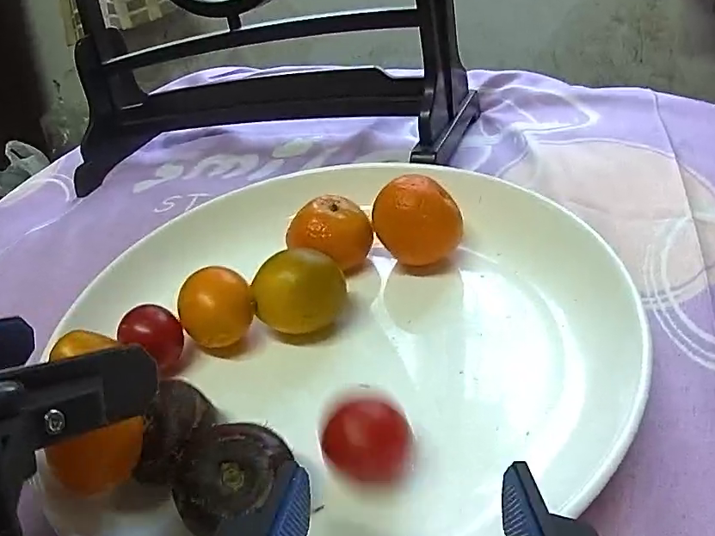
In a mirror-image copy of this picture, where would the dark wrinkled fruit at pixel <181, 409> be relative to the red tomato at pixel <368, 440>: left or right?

right

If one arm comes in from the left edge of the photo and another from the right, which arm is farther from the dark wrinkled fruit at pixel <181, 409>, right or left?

right

